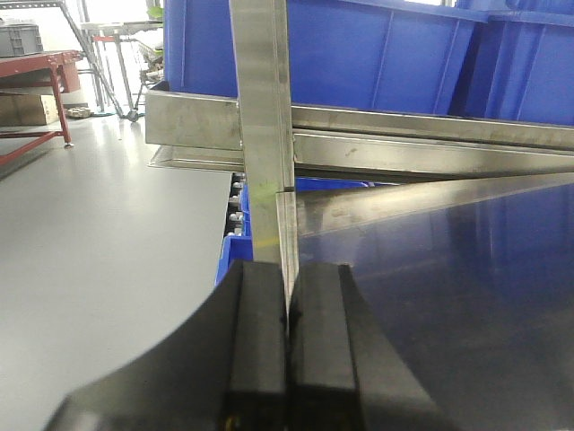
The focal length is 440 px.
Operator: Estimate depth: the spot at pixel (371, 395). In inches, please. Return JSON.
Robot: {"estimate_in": 2.7}
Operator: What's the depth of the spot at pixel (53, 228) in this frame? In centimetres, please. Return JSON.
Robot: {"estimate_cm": 209.4}
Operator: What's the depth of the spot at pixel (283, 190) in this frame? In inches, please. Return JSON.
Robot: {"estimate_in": 22.6}
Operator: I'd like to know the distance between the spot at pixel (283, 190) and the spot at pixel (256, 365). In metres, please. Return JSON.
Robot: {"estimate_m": 0.498}
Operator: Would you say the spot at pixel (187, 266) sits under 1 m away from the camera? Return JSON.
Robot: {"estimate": false}
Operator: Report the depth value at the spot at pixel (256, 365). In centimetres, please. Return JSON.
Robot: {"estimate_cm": 7.7}
